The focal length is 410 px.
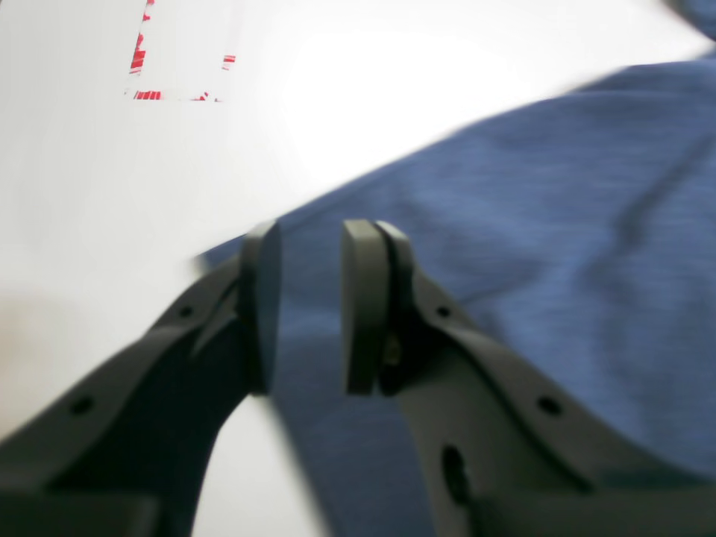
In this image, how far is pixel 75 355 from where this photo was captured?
0.769 feet

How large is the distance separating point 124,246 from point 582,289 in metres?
0.285

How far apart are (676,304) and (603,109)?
0.132 metres

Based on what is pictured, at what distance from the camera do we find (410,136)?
0.277 m

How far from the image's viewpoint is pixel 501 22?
30.5 centimetres

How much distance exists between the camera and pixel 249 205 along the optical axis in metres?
0.263

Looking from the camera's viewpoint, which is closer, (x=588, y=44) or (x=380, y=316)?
(x=380, y=316)

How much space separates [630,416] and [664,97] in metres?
0.207

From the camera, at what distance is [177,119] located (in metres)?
0.289

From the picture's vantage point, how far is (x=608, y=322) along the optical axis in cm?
23.7

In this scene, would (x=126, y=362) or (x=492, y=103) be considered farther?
(x=492, y=103)

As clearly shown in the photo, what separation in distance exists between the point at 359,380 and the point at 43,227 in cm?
28.2

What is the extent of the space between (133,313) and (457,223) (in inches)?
8.26

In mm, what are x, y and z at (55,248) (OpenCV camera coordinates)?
(-207, -14, 259)

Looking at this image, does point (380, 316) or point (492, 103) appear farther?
point (492, 103)

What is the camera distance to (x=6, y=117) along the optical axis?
297 millimetres

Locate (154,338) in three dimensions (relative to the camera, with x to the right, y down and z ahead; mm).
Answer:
(-39, 13, 74)

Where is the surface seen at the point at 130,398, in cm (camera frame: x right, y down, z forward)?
(-3.5, 2.0, 5.9)

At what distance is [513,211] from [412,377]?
0.640 feet

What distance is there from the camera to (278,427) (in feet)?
0.719

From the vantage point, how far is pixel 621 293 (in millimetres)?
242
